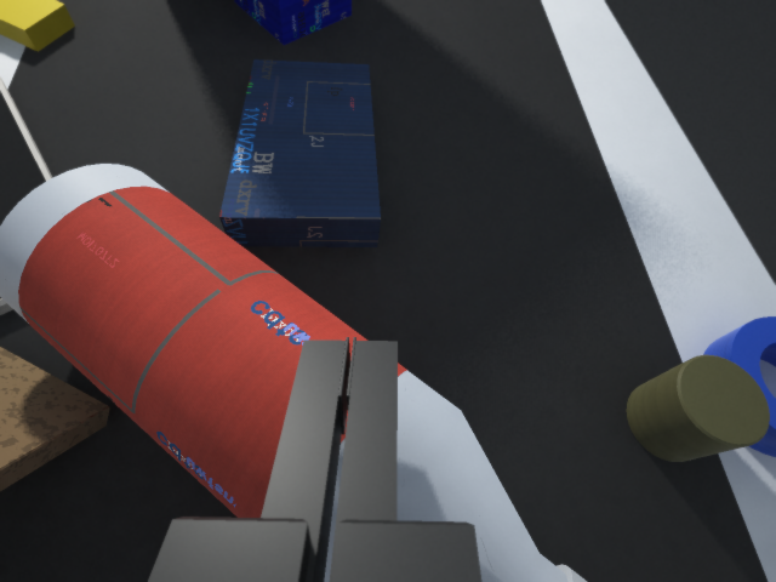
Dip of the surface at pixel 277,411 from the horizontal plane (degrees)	10°
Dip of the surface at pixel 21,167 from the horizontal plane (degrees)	0°
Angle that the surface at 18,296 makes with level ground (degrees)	60°
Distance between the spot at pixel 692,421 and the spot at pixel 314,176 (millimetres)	176 millimeters
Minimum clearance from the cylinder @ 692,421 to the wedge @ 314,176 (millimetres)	126 millimeters
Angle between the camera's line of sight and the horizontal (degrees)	62°
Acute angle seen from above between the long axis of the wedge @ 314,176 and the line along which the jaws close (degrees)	86°
